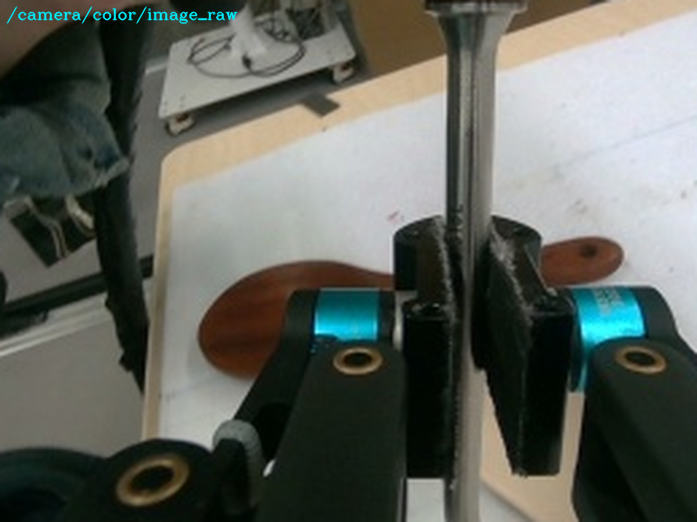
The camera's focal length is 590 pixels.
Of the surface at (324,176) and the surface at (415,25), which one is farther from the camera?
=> the surface at (415,25)
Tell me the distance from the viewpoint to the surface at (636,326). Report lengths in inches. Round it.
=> around 3 inches
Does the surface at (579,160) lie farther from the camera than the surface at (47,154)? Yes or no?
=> yes
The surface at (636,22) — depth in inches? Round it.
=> around 19 inches
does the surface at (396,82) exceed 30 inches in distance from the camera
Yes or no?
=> no
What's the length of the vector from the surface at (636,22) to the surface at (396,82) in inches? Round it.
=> around 8 inches
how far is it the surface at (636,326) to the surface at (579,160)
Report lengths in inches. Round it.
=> around 12 inches
